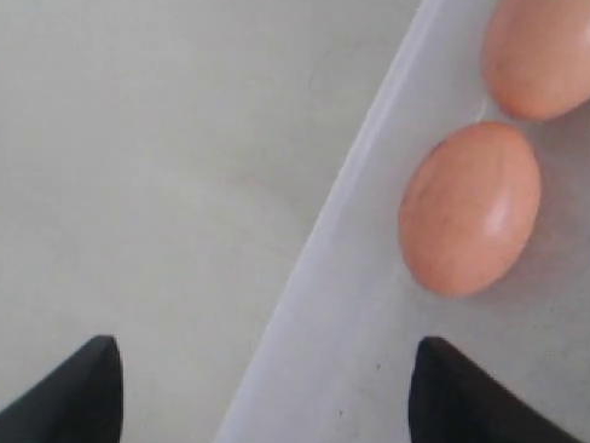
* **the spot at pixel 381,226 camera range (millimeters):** 251
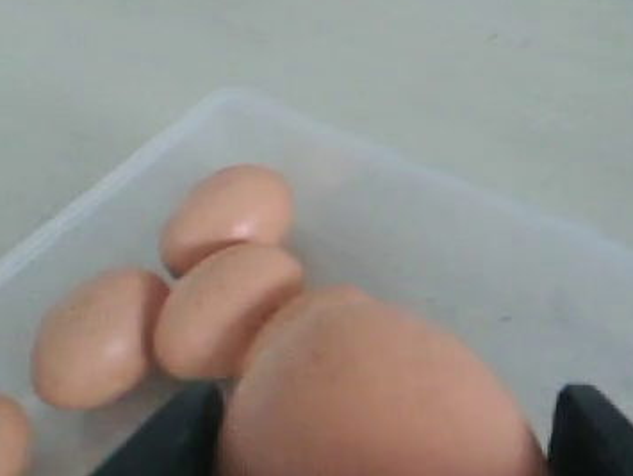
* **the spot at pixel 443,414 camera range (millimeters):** 95
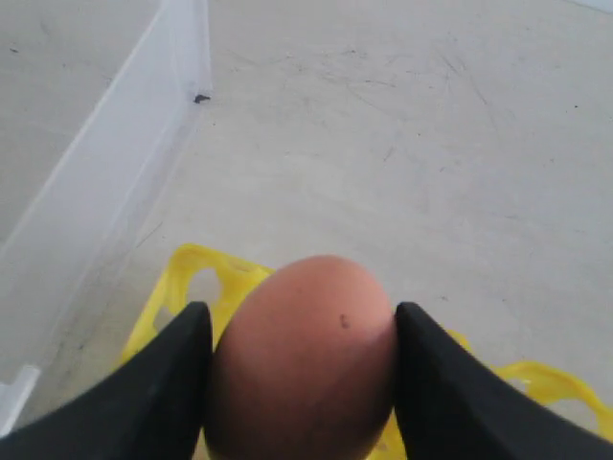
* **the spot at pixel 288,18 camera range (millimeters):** 302
